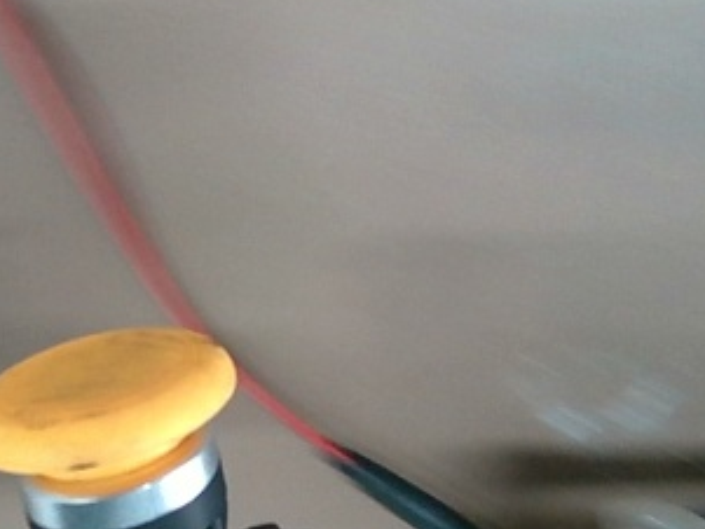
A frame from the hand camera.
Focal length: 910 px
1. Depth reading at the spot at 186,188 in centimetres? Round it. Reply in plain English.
It's about 24 centimetres away.
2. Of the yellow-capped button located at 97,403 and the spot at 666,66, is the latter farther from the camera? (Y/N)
Y
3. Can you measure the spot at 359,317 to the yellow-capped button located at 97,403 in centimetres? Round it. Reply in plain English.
Approximately 14 centimetres.
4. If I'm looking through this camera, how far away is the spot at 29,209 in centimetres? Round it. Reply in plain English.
About 24 centimetres from the camera.
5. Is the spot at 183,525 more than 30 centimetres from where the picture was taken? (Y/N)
N
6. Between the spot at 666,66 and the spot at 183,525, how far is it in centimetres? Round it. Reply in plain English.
About 18 centimetres.
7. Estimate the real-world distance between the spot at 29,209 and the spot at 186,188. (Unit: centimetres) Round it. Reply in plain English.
About 4 centimetres.
